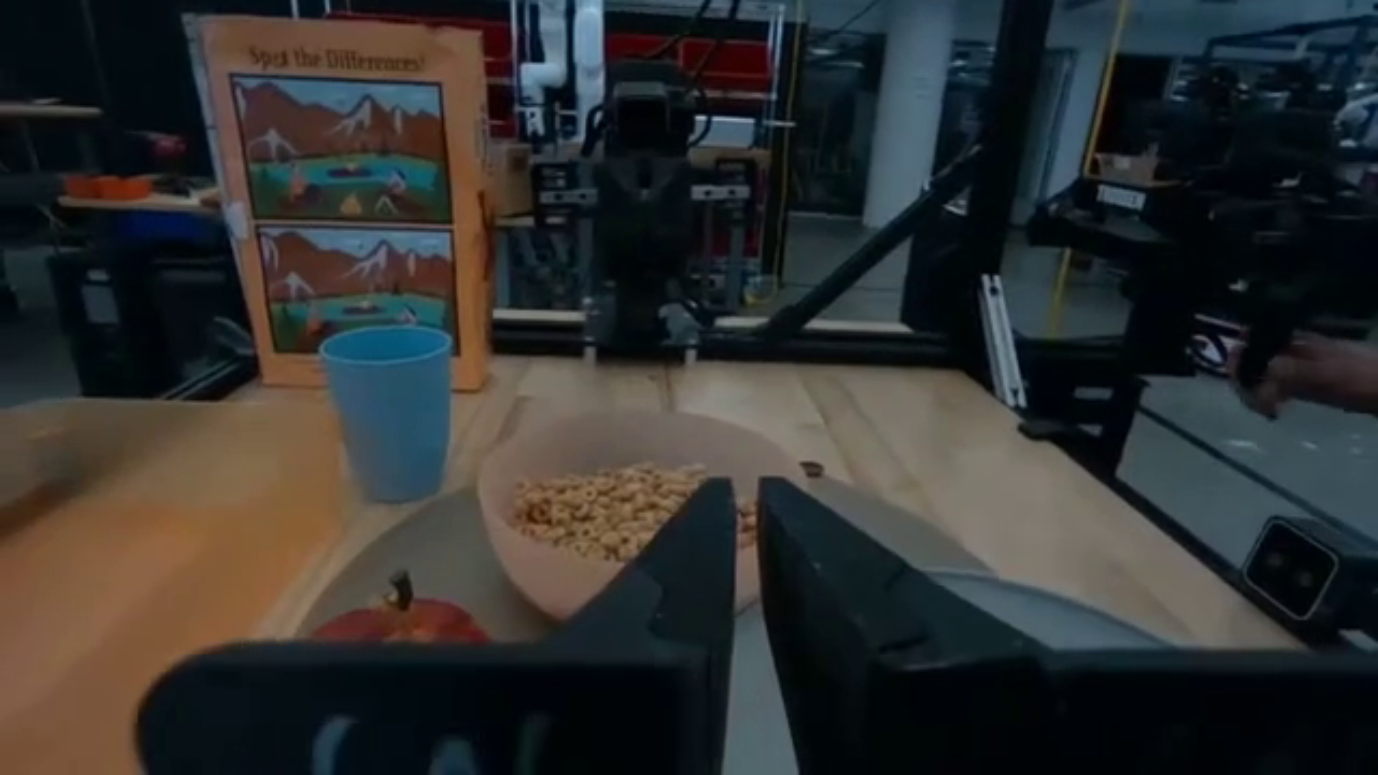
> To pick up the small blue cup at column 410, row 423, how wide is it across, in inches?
2.5 in
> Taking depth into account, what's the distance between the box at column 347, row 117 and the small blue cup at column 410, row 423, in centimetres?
29.2 cm
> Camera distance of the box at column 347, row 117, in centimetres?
55.9 cm
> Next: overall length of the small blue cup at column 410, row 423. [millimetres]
117 mm
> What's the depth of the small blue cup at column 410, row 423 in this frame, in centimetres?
43.2 cm
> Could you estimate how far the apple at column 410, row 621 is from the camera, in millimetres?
233 mm
